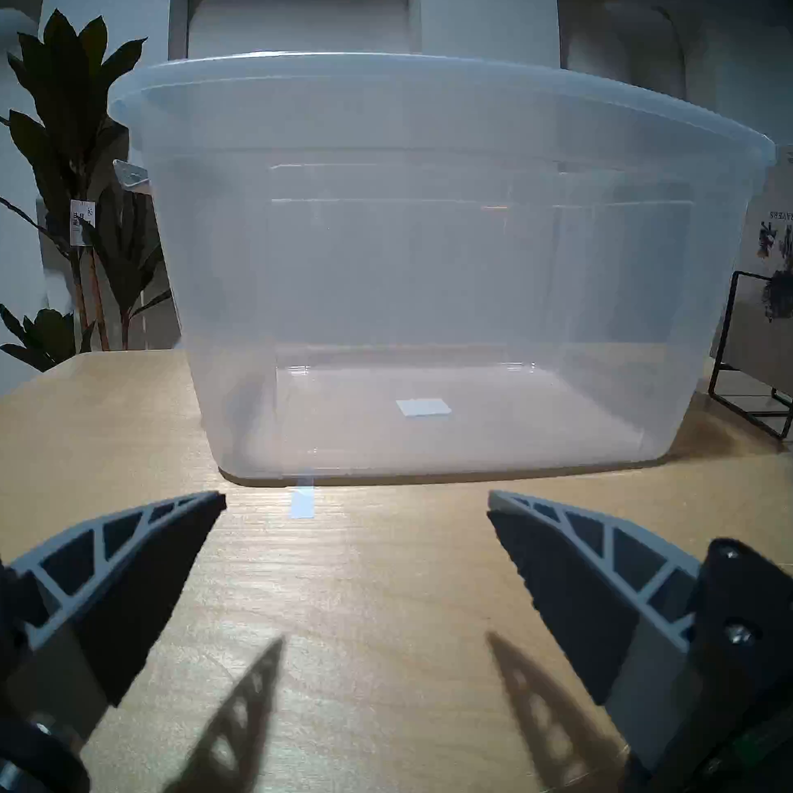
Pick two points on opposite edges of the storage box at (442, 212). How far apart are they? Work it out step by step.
Physical size ≈ 22.5 cm
Endpoints: (440, 57), (448, 472)
Size in pixels = sqrt((448 - 440)^2 + (472 - 57)^2) = 415 px
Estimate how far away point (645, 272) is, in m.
0.207
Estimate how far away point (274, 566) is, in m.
0.190
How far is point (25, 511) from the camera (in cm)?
21.7
